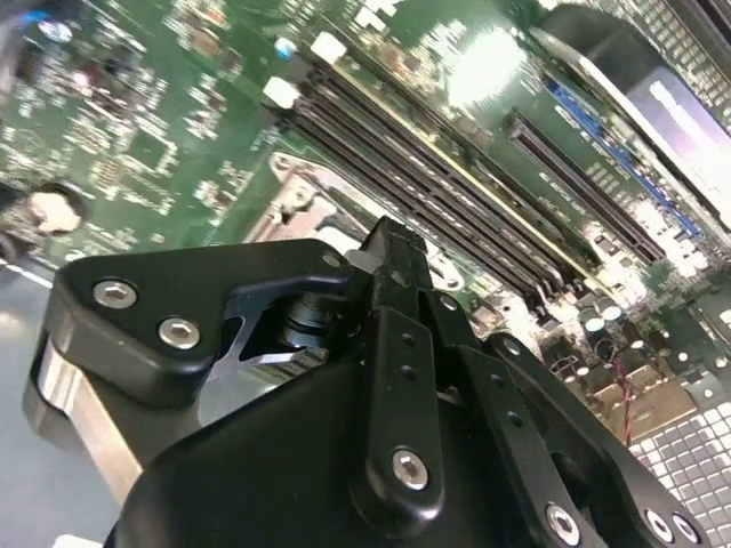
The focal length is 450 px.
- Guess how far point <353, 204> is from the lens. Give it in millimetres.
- Close to 189 mm.
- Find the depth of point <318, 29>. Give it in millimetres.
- Estimated at 153 mm.
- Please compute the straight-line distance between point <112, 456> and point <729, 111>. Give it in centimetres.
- Best guess: 21.3 cm.
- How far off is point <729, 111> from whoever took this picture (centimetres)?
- Point <729, 111> sits about 16.2 cm away.
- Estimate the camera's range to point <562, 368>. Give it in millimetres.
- I'd say 235 mm.
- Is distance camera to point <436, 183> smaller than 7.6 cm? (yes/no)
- no
